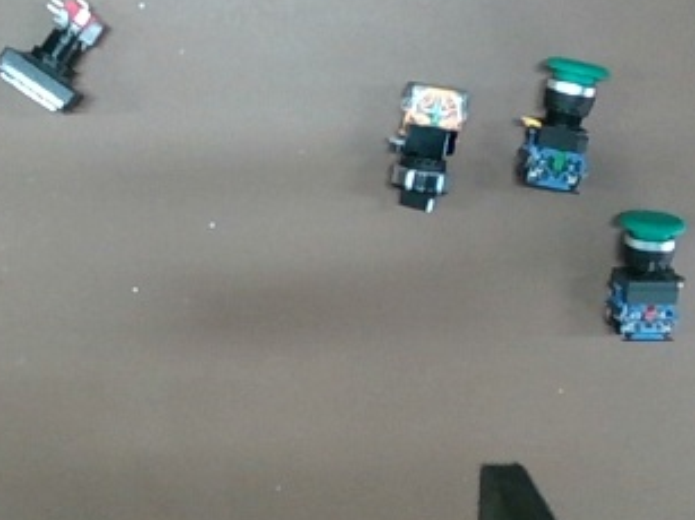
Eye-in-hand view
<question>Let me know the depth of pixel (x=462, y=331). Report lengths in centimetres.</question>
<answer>58.8</answer>
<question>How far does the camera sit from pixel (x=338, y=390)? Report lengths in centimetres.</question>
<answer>59.4</answer>
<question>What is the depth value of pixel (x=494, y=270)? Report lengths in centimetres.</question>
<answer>57.8</answer>
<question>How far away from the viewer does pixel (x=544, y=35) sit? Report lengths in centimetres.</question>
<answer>53.9</answer>
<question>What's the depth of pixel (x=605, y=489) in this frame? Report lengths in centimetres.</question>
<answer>62.5</answer>
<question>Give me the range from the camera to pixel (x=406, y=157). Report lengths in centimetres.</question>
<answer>53.9</answer>
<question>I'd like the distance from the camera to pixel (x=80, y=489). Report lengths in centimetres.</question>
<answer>60.3</answer>
